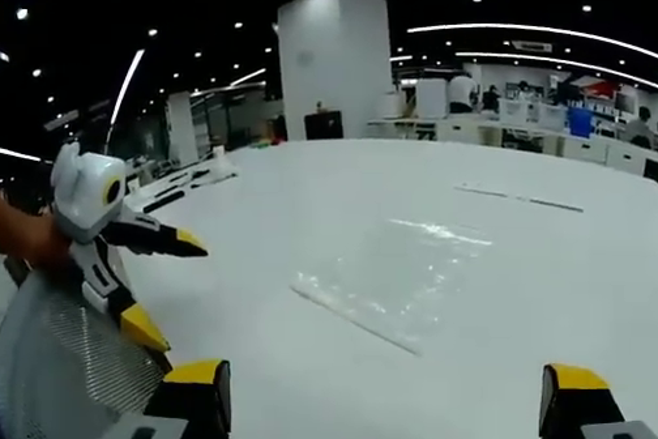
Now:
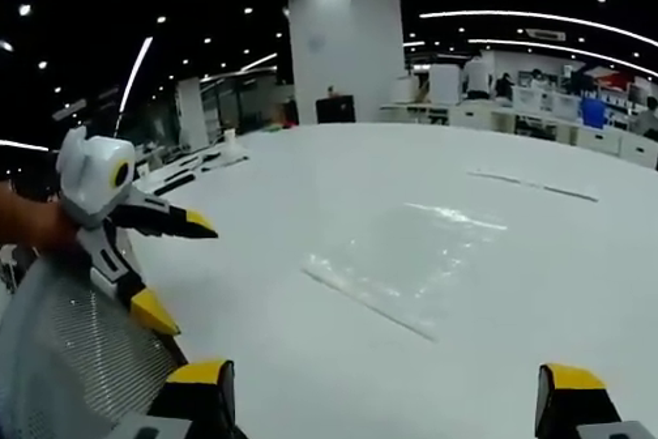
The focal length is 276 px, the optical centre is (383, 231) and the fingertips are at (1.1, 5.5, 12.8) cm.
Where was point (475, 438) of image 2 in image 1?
out of view
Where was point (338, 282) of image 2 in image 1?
[325, 299]
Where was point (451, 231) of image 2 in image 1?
[437, 248]
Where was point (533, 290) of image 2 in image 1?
[520, 303]
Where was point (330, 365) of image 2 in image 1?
[319, 379]
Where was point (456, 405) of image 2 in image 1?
[445, 417]
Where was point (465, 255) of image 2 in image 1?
[451, 270]
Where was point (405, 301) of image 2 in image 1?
[391, 317]
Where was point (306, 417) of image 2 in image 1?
[297, 430]
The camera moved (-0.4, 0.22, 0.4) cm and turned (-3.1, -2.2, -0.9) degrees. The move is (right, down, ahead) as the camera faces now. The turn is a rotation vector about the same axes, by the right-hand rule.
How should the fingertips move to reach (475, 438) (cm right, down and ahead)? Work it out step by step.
Match in image 1: out of view, so can't triangulate
Depth by eye: about 13.3 cm
Right of the camera: about 5.9 cm
Down from the camera: about 13.2 cm
From the fingertips = (right, down, depth) - fingertips = (5.9, 13.2, 13.3) - (1.1, 5.5, 12.8) = (4.8, 7.7, 0.5) cm
Is that point where the fingertips would close? no
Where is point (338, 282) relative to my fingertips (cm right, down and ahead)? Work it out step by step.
Match in image 1: (325, 299)
Lens distortion: small
With the camera's turn undone = (325, 299) rotated by (3.1, 2.2, 0.9) degrees = (336, 282)
Parallax in x = 336 - 338 = -2 px, too small to triangulate
Depth by eye: about 28.1 cm
Right of the camera = (x - centre x) * depth / focal length = (338 - 383) * 28.1 / 276 = -4.6 cm
Down from the camera = (y - centre y) * depth / focal length = (282 - 231) * 28.1 / 276 = 5.2 cm
From the fingertips = (right, down, depth) - fingertips = (-4.6, 5.2, 28.1) - (1.1, 5.5, 12.8) = (-5.7, -0.3, 15.3) cm
Is that point where the fingertips would close? no
